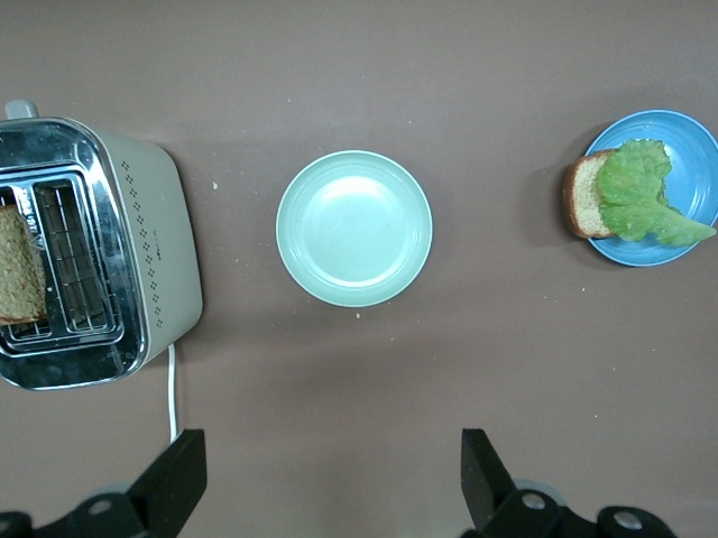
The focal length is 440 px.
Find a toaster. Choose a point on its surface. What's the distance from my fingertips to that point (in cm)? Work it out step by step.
Where the fingertips would meet: pixel (335, 437), depth ≈ 16.4 cm
Toaster: pixel (98, 196), depth ≈ 38.4 cm
Forward = object depth − fingertip depth = 38.4 − 16.4 = 22.0 cm
Right of the fingertips ≈ -22.5 cm
Down from the fingertips ≈ -13.1 cm
Distance = √(forward² + right² + down²) = √(22.0² + (-22.5)² + (-13.1)²) = 34.1 cm
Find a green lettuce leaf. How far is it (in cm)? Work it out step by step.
Pixel: (634, 207)
Edge pixels: (614, 151), (670, 244)
Size in pixels = √((670 − 614)² + (244 − 151)²) = 109 px
Actual size ≈ 14.1 cm
Distance = focal length × actual size / size in pixels = 440 × 14.1 / 109 = 56.9 cm
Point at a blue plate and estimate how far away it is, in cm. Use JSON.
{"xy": [691, 148], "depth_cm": 56.2}
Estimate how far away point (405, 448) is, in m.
0.631
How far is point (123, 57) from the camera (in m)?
0.534
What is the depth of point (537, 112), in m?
0.559
